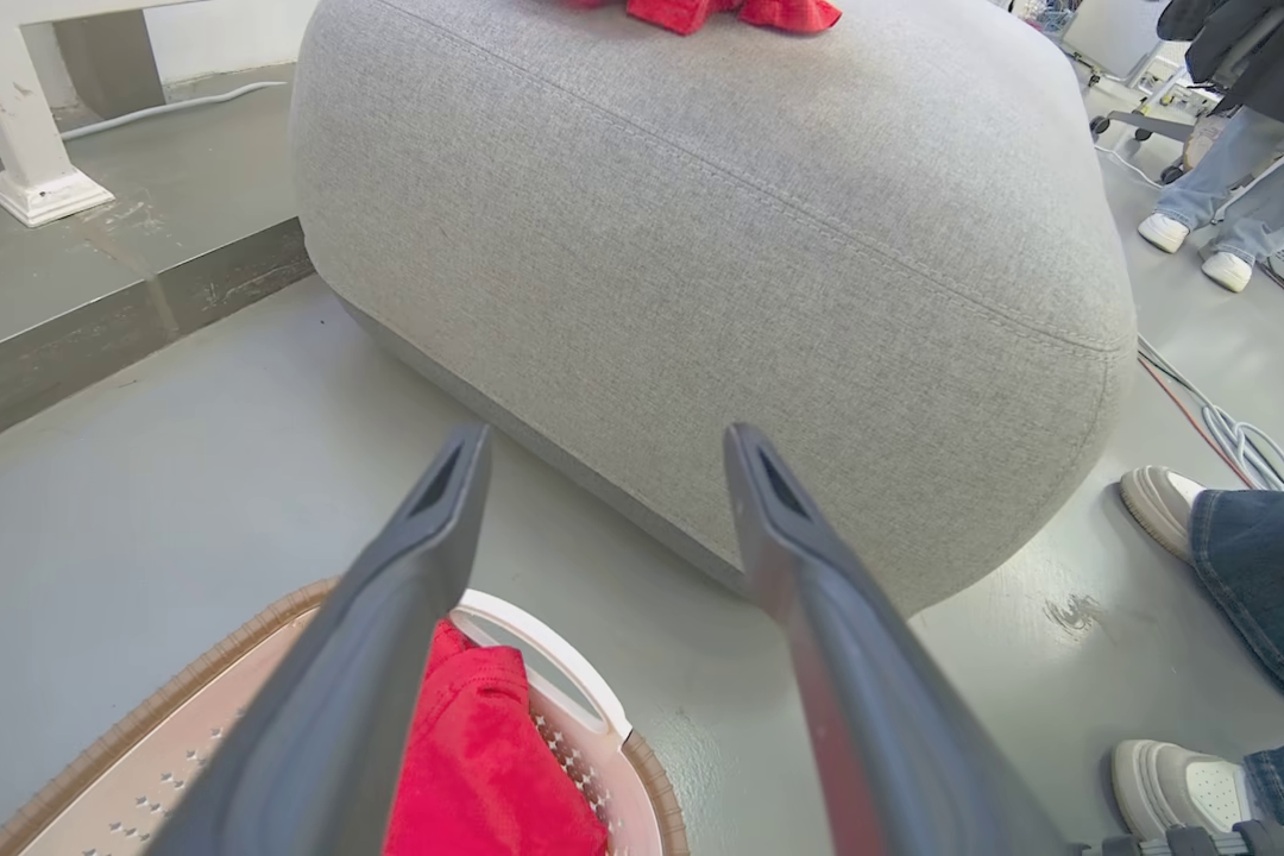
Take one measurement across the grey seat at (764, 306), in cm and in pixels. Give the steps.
Real size ≈ 48.1 cm
Opposite edges: (350, 306), (1132, 306)
Size in pixels = 1132 - 350 = 782 px
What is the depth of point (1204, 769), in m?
0.393
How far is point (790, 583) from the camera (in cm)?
8.0
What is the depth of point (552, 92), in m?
0.299
